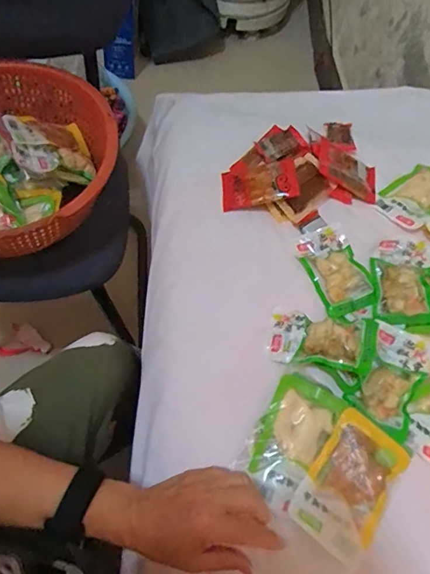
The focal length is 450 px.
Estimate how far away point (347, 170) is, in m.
0.679
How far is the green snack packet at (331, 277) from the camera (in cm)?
60.9
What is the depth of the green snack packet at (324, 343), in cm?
54.9
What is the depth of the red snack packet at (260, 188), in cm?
65.8
